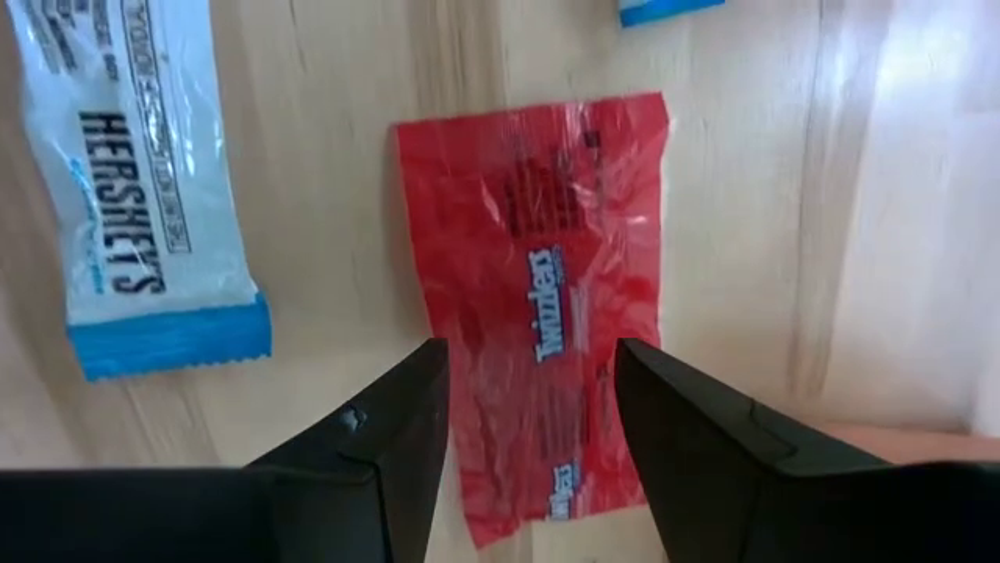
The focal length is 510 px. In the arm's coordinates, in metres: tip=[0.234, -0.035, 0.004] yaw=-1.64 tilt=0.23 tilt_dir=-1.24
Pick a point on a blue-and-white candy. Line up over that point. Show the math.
Blue-and-white candy: pixel (135, 172)
Spot straight below the gripper: (532, 345)
Offset right in the image ≈ -0.071 m
Offset up in the image ≈ 0.041 m
Image right, in the arm's axes = (cos(yaw), sin(yaw)) = (cos(-1.64), sin(-1.64)) = (-0.069, -0.998)
Image up, in the arm's axes = (-sin(yaw), cos(yaw)) = (0.998, -0.069)
Move = offset right * image right + offset up * image up = -0.071 * (-0.069, -0.998) + 0.041 * (0.998, -0.069) = (0.046, 0.068) m
Target = tip + move = (0.234, -0.035) + (0.046, 0.068) = (0.280, 0.033) m
Length of the move = sqrt(0.046^2 + 0.068^2) = 0.082 m
Lined up before moving (within 0.02 m)? 0.082 >= 0.02, so no
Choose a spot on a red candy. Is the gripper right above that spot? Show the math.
Red candy: pixel (539, 297)
Spot straight below the gripper: (532, 345)
Offset right in the image ≈ 0.002 m
Offset up in the image ≈ 0.011 m
Image right, in the arm's axes = (cos(yaw), sin(yaw)) = (cos(-1.64), sin(-1.64)) = (-0.069, -0.998)
Image up, in the arm's axes = (-sin(yaw), cos(yaw)) = (0.998, -0.069)
Move = offset right * image right + offset up * image up = 0.002 * (-0.069, -0.998) + 0.011 * (0.998, -0.069) = (0.011, -0.003) m
Target = tip + move = (0.234, -0.035) + (0.011, -0.003) = (0.245, -0.038) m
Length of the move = sqrt(0.011^2 + (-0.003)^2) = 0.011 m
Lined up (within 0.02 m)? 0.011 < 0.02, so yes
